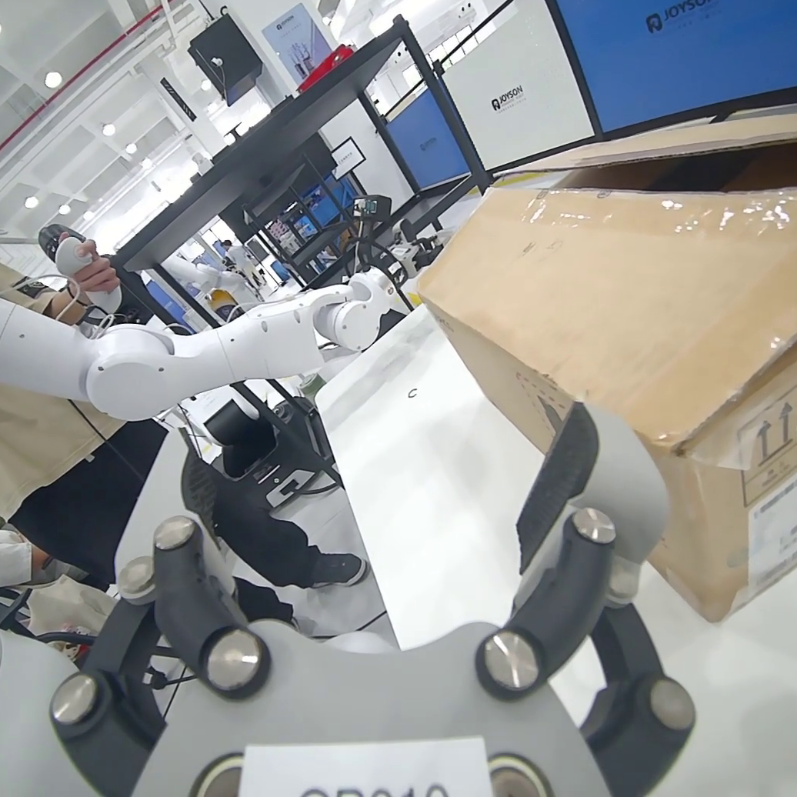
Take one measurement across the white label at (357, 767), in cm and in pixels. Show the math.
Physical size ≈ 3.2 cm
Opposite edges: (244, 767), (488, 767)
Size in pixels = 488 − 244 = 244 px
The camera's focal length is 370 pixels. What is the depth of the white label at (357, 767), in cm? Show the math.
Distance = focal length × physical size / size in pixels = 370 × 3.2 / 244 = 4.9 cm
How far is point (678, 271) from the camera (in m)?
0.151
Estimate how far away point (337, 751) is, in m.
0.049
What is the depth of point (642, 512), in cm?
7.8
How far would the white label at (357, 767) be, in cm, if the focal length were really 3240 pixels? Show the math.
Distance = focal length × physical size / size in pixels = 3240 × 3.2 / 244 = 42.5 cm
